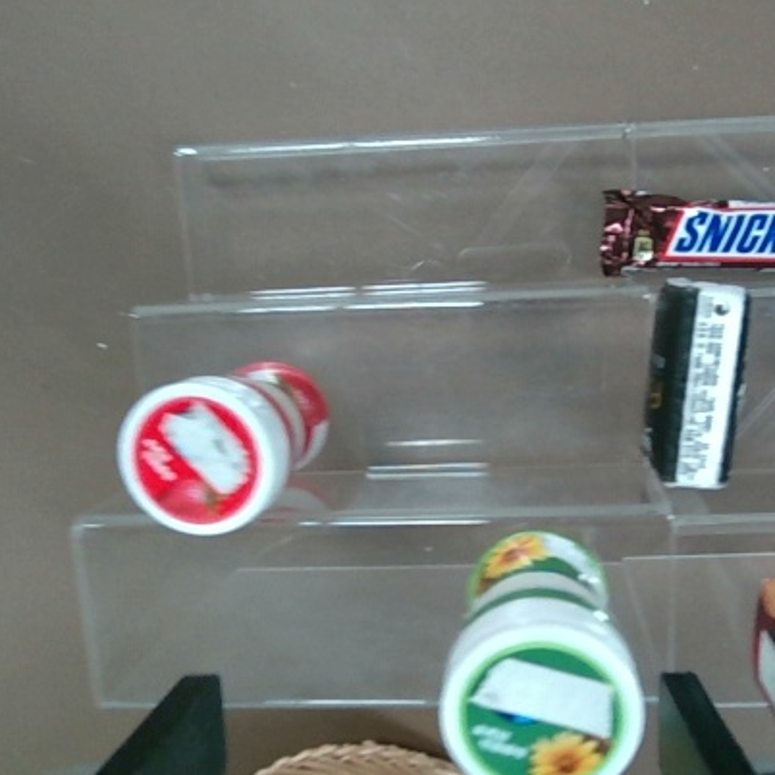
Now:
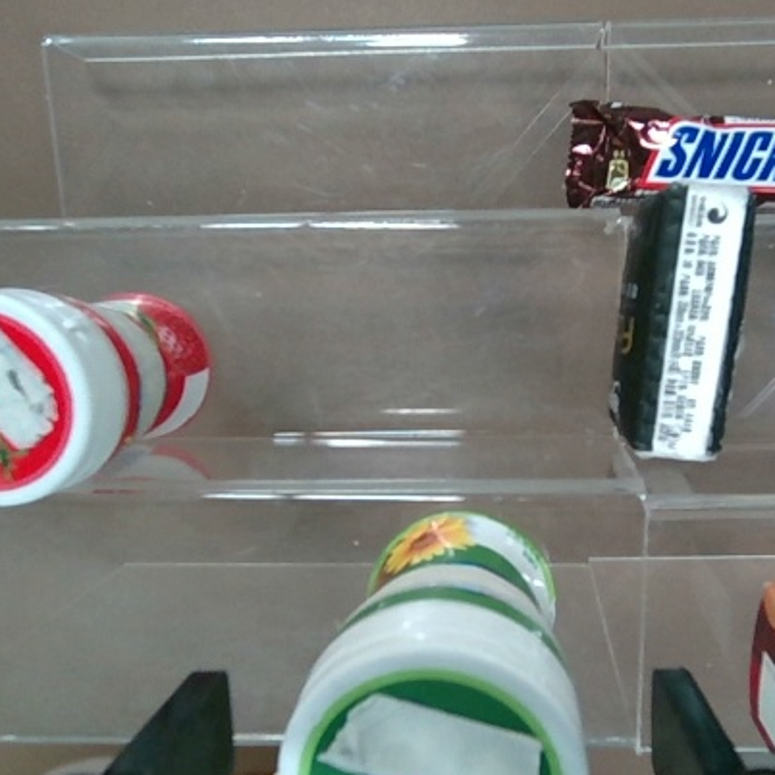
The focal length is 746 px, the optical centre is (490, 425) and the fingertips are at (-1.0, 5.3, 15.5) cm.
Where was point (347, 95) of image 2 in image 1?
[420, 186]
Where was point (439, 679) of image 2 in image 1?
[544, 648]
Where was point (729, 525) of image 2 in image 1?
[737, 536]
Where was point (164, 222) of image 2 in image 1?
[278, 297]
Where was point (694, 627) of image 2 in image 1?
[711, 610]
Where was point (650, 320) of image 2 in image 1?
[673, 386]
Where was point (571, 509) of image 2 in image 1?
[616, 527]
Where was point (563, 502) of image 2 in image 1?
[610, 522]
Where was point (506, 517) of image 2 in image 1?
[567, 533]
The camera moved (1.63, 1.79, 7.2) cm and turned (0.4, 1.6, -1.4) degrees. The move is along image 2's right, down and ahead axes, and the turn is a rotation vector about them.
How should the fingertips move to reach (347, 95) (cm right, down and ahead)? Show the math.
Match in image 1: (420, 186)
Lens distortion: small
With the camera's turn undone = (420, 186) rotated by (-0.4, -1.6, 1.4) degrees = (405, 189)
Parallax in y = 189 - 95 = 94 px
Pixels from centre = 189 - 425 = -236 px
Depth = (focal length * move down - pixels from centre * move ahead) / parallax = (746 * 1.79 - (-236) * 7.2) / 94 = (1335.34 - (-1699.2)) / 94 = 3034.54 / 94 = 32.3 cm
Right of the camera = (x - centre x) * depth / focal length = (347 - 490) * 32.3 / 746 = -6.2 cm
Down from the camera = (y - centre y) * depth / focal length = (95 - 425) * 32.3 / 746 = -14.3 cm
Offset = (right, down, depth) - fingertips = (-6.2, -14.3, 32.3) - (-1.0, 5.3, 15.5) = (-5.2, -19.6, 16.8) cm
Would the fingertips close on that exact spot? no
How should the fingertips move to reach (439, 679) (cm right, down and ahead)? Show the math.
Match in image 1: (544, 648)
Lens distortion: small
With the camera's turn undone = (544, 648) rotated by (-0.4, -1.6, 1.4) degrees = (518, 654)
Parallax in x = 518 - 439 = 79 px
Pixels from centre = 518 - 490 = 28 px
Depth = (focal length * move right - pixels from centre * move ahead) / parallax = (746 * 1.63 - 28 * 7.2) / 79 = (1215.98 - 201.6) / 79 = 1014.38 / 79 = 12.8 cm
Right of the camera = (x - centre x) * depth / focal length = (439 - 490) * 12.8 / 746 = -0.9 cm
Down from the camera = (y - centre y) * depth / focal length = (679 - 425) * 12.8 / 746 = 4.4 cm
Offset = (right, down, depth) - fingertips = (-0.9, 4.4, 12.8) - (-1.0, 5.3, 15.5) = (0.1, -0.9, -2.7) cm
Would the fingertips close on that exact spot? maybe
